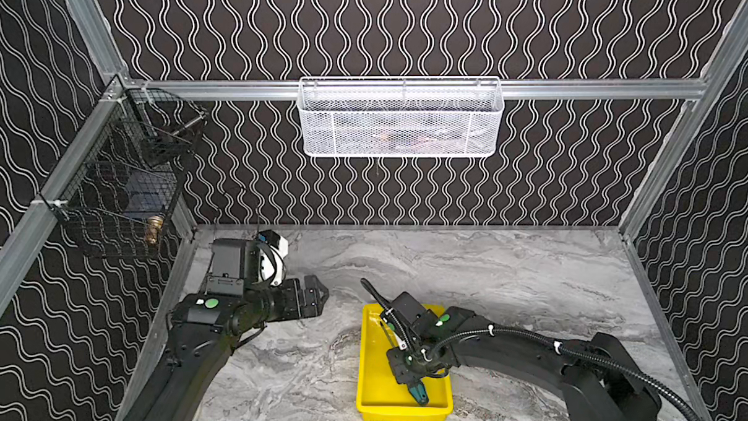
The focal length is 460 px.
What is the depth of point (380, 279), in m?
1.124
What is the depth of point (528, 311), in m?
1.072
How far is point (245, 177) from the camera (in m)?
1.156
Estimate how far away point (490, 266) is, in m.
1.153
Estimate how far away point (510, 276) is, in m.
1.133
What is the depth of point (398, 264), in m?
1.159
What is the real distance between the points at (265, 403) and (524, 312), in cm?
60.9
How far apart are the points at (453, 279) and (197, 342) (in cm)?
71.7
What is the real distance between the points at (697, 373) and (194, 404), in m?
1.012
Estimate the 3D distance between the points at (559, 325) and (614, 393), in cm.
52.4
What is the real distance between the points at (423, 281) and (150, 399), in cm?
74.6
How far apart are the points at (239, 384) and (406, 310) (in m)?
0.432
